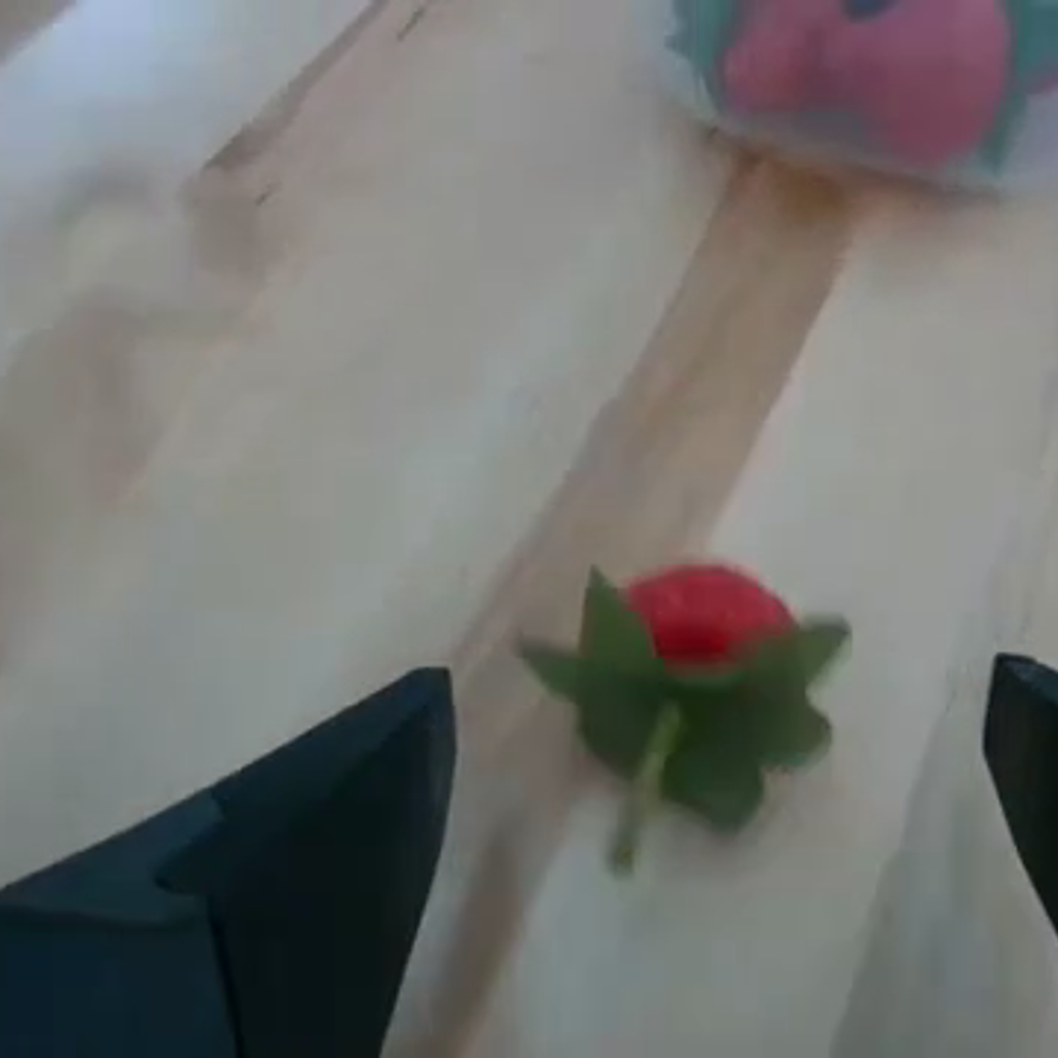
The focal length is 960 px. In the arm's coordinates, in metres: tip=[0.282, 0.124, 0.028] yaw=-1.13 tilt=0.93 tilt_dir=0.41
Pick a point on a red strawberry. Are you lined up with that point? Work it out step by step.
Red strawberry: pixel (689, 648)
Going straight down, the gripper lands at: (695, 773)
Error right in the picture ≈ -0.001 m
Error up in the picture ≈ 0.013 m
Picture right, in the arm's axes = (cos(yaw), sin(yaw)) = (cos(-1.13), sin(-1.13)) = (0.427, -0.904)
Picture up, in the arm's axes = (-sin(yaw), cos(yaw)) = (0.904, 0.427)
Move = error right · picture right + error up · picture up = -0.001 · (0.427, -0.904) + 0.013 · (0.904, 0.427) = (0.011, 0.006) m
Goal = tip + move = (0.282, 0.124) + (0.011, 0.006) = (0.293, 0.130) m
Distance to move = √(0.011² + 0.006²) = 0.013 m
Lined up (within 0.02 m)? 0.013 < 0.02, so yes
